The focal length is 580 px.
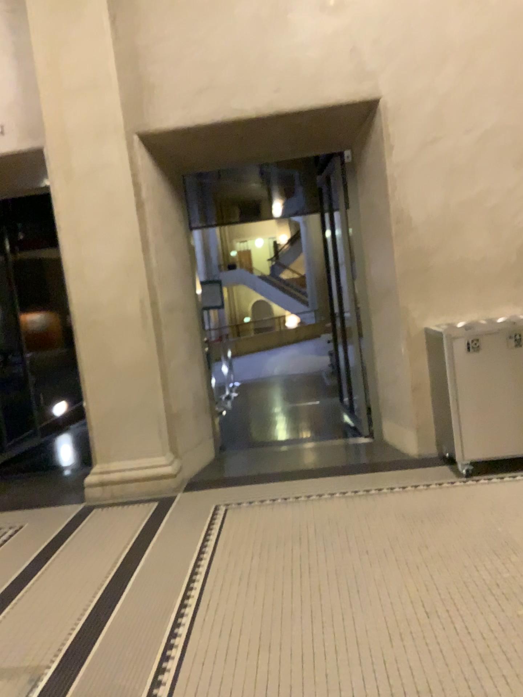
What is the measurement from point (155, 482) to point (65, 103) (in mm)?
2907

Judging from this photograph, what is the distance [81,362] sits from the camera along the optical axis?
442 cm

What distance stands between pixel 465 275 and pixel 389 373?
101 centimetres

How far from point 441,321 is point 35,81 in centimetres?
354

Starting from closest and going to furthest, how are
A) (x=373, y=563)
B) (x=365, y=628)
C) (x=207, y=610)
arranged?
1. (x=365, y=628)
2. (x=207, y=610)
3. (x=373, y=563)

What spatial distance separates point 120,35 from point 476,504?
4.13 m

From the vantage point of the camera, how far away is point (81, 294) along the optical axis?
173 inches

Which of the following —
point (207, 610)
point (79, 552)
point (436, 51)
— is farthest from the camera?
point (436, 51)

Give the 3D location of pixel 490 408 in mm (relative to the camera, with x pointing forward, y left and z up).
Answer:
(3887, -1534, -451)

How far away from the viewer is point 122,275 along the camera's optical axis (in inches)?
174

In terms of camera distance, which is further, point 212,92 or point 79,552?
point 212,92

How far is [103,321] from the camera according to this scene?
441cm

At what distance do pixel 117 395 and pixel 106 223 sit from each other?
4.27 ft

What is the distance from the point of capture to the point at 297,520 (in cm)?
362

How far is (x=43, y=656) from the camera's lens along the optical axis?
2.50 meters

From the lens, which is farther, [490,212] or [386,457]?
[386,457]

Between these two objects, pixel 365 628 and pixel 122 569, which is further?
pixel 122 569

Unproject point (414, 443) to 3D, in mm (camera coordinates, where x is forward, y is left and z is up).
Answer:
(4664, -1231, -824)

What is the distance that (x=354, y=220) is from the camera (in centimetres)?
498

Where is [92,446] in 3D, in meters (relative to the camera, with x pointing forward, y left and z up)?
(4.57, 1.31, -0.83)

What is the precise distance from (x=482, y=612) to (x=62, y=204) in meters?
3.82

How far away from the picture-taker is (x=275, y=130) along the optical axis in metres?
4.51

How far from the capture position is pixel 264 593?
278 centimetres
